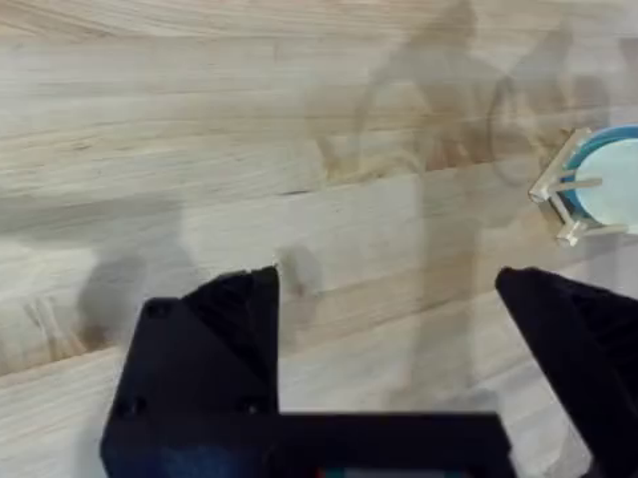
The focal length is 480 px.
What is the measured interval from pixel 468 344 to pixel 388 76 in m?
0.284

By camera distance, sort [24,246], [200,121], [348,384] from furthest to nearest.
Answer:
[348,384] > [200,121] > [24,246]

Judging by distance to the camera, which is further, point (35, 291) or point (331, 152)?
point (331, 152)

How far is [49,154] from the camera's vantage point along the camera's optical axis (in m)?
0.329

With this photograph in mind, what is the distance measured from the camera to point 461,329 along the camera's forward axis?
20.07 inches

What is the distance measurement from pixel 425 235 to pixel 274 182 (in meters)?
0.171

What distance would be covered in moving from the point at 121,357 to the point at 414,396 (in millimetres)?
277

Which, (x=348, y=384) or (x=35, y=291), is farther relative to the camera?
(x=348, y=384)

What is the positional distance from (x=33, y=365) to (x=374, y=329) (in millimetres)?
283

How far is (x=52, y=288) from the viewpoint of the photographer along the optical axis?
1.062 ft

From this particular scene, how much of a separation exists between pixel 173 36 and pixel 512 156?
0.387 m

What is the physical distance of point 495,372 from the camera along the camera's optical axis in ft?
1.734

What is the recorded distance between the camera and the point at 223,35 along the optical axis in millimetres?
400

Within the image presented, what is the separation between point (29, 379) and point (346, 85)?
357 millimetres

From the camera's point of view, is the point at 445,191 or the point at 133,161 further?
the point at 445,191

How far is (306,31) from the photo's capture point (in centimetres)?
44.1

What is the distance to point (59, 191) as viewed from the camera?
1.082ft

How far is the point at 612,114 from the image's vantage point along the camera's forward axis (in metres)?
0.665

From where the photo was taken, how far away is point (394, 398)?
0.462m

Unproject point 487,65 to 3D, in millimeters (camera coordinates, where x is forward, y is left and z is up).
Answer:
(554, -185, 192)

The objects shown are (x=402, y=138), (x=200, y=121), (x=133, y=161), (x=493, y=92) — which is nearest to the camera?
(x=133, y=161)

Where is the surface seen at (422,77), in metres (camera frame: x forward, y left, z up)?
(0.506, -0.104, 0.165)

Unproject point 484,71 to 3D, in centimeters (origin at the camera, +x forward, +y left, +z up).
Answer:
(55.1, -18.1, 18.5)
